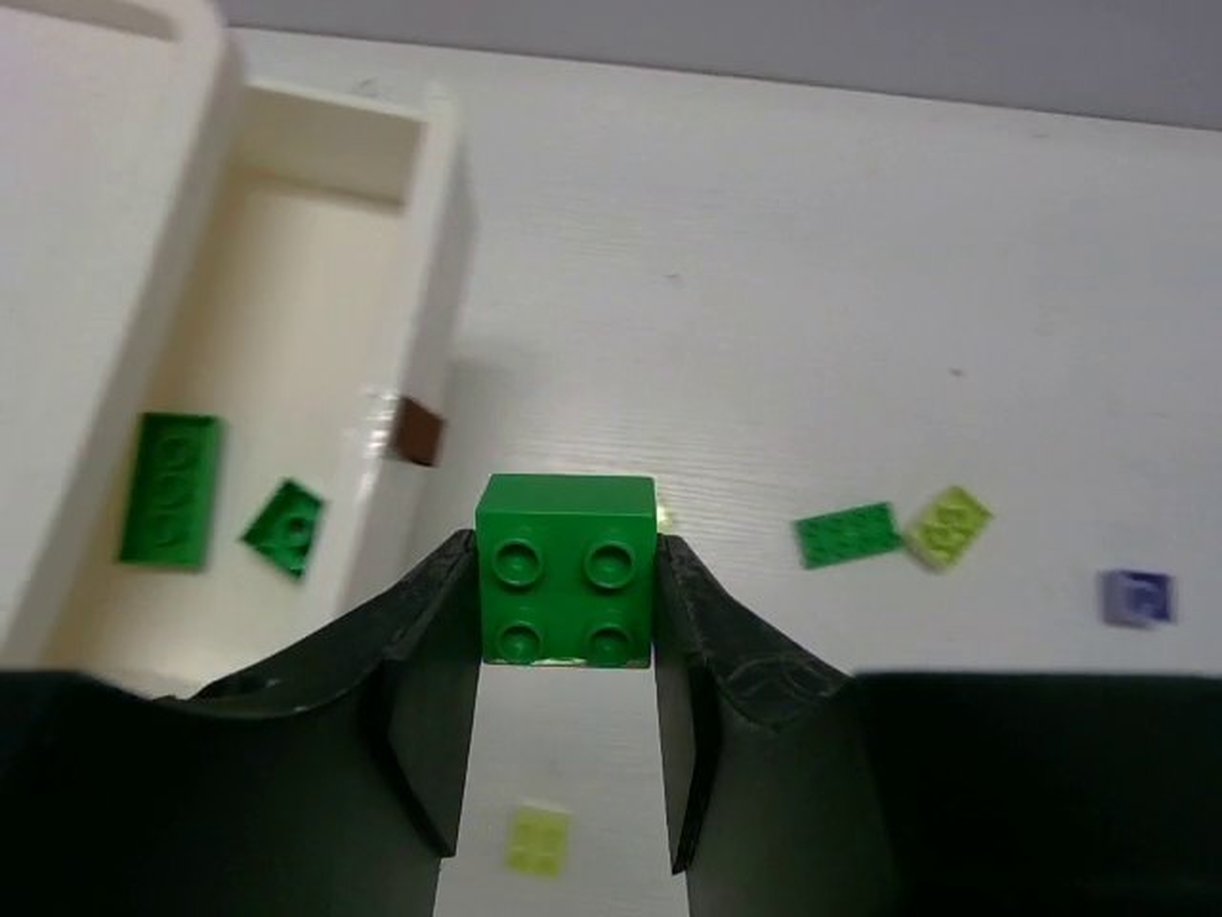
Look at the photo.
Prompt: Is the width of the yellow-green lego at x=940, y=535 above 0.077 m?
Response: no

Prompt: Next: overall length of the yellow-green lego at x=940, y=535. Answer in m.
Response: 0.054 m

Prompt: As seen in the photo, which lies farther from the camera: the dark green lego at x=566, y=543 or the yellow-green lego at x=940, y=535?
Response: the yellow-green lego

